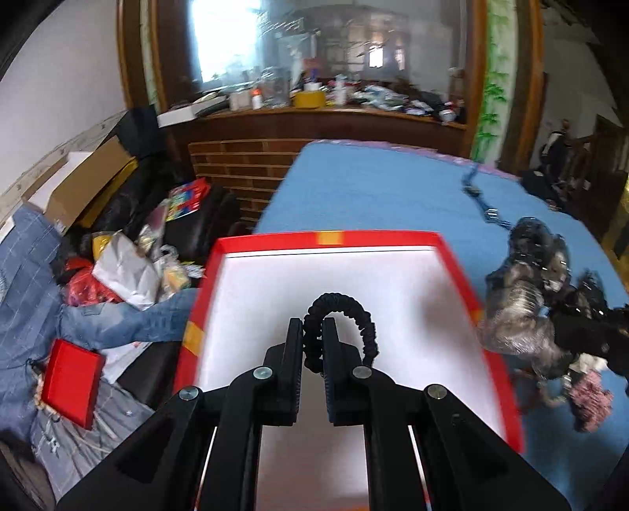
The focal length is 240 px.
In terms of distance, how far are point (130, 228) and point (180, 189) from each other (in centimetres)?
30.4

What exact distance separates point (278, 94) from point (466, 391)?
87.6 cm

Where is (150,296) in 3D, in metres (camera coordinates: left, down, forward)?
(0.471, 0.098, 0.585)

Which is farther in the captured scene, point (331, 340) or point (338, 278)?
point (338, 278)

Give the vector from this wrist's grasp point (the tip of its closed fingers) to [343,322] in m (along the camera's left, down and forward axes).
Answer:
(-0.028, 0.019, 0.082)

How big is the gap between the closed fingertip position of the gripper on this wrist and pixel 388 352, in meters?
0.100

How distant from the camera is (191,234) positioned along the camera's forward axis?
769mm

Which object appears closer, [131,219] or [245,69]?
[131,219]

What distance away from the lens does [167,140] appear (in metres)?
0.874

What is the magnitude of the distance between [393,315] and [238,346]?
0.146 meters

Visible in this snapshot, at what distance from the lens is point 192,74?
784 millimetres

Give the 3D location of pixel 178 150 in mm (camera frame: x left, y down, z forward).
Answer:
(622, -523, 908)

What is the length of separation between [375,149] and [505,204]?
35.4cm

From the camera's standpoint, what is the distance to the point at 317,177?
0.448 metres

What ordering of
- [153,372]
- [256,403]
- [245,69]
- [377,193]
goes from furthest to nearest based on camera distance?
1. [245,69]
2. [153,372]
3. [377,193]
4. [256,403]

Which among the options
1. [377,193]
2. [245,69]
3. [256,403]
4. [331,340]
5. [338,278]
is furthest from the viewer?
[245,69]

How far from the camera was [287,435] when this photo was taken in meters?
0.144

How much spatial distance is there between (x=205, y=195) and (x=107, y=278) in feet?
1.546

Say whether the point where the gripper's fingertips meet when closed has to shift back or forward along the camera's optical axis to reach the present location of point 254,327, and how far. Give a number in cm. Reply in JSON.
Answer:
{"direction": "forward", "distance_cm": 8.1}

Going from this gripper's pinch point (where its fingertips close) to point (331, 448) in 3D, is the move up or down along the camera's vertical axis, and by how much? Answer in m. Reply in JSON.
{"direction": "down", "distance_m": 0.100}

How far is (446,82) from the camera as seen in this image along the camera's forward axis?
2.004 ft

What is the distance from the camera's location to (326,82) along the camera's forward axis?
2.309 feet

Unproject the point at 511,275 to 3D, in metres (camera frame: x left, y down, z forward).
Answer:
(-0.110, 0.007, 0.101)

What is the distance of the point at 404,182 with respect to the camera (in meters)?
0.436

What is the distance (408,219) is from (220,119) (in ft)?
2.598

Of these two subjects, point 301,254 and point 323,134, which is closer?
point 301,254

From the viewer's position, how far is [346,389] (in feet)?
0.251
